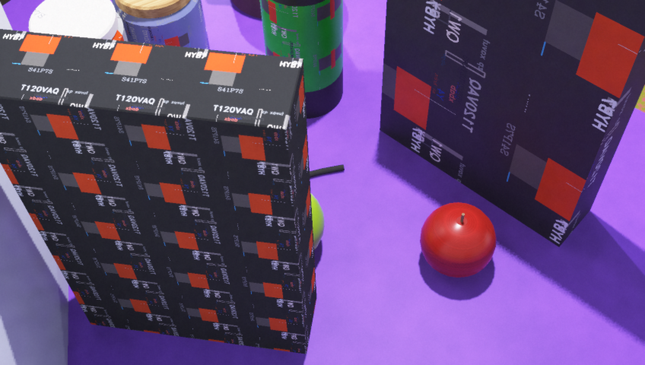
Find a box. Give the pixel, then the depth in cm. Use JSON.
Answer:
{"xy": [166, 183], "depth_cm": 50.8}

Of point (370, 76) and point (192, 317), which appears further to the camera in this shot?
point (370, 76)

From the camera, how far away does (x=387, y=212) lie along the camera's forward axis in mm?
766

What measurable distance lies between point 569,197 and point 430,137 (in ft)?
0.474

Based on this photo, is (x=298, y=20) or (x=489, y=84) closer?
(x=489, y=84)

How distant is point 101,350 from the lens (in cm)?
69.1

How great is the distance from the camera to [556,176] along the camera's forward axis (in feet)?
2.227

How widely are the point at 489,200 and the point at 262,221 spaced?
310mm

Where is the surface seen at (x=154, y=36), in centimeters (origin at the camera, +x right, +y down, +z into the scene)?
(-16.4, -14.3, 80.7)

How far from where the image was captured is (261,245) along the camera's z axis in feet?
1.810

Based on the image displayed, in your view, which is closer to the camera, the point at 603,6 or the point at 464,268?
the point at 603,6

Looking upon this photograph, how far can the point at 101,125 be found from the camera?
470 millimetres

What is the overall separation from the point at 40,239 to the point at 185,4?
10.86 inches

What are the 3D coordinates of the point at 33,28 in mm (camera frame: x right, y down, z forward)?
(-264, -141, 753)

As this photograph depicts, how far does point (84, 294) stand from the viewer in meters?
0.658

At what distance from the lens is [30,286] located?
2.004ft

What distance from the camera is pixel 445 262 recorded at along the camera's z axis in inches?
27.11

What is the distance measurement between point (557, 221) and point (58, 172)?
0.422 metres
